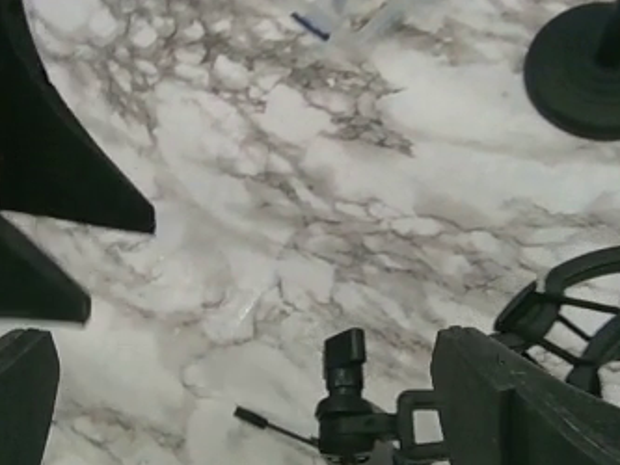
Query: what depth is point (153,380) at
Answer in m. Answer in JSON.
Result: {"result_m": 0.508}
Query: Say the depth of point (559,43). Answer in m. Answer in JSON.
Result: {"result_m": 0.540}
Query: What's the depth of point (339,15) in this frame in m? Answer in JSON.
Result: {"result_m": 0.579}
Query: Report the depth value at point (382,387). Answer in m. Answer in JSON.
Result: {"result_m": 0.482}
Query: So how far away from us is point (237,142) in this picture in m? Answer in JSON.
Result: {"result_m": 0.569}
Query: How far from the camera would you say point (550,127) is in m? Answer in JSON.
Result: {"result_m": 0.532}
